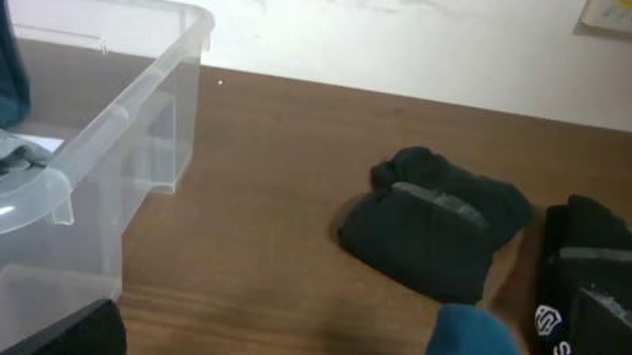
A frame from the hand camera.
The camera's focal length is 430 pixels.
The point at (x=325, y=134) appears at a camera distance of 498mm.
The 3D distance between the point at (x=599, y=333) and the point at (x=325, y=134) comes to 431mm.
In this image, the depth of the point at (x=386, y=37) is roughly 578mm.
